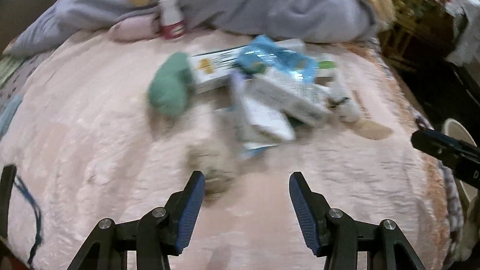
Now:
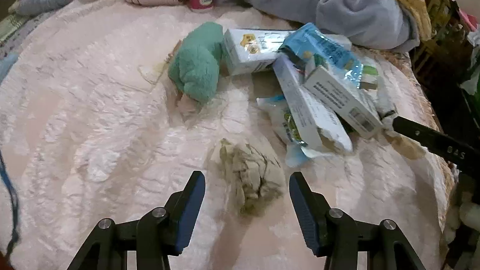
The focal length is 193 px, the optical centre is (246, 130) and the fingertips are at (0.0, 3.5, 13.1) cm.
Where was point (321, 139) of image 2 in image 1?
[260, 133]
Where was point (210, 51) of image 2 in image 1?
[176, 78]
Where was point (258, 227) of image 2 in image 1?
[215, 208]
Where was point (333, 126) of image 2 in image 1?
[273, 122]
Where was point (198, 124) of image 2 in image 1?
[173, 136]
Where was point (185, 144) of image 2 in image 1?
[164, 152]
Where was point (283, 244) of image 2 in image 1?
[240, 221]
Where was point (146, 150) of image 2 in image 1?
[136, 160]
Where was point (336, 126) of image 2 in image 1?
[278, 121]
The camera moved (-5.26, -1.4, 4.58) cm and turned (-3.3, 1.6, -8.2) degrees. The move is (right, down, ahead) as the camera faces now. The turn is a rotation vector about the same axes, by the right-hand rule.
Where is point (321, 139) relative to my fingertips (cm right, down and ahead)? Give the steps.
Match in image 1: (260, 133)
Lens distortion: too large to triangulate
Depth by eye ≈ 15.2 cm
Right of the camera ≈ 6.2 cm
Down from the camera ≈ 0.7 cm
From the fingertips = (right, down, depth) − fingertips = (6.2, 0.7, 15.2) − (0.0, 3.5, 13.1) = (6.2, -2.8, 2.1) cm
Between the fingers? no
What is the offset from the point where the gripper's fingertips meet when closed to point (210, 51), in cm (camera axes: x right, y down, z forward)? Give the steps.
Match in image 1: (176, 78)
Lens distortion: too large to triangulate
Depth by eye ≈ 19.6 cm
Right of the camera ≈ -4.0 cm
Down from the camera ≈ -8.6 cm
From the fingertips = (right, down, depth) − fingertips = (-4.0, -8.6, 19.6) − (0.0, 3.5, 13.1) = (-4.0, -12.1, 6.5) cm
Between the fingers? no
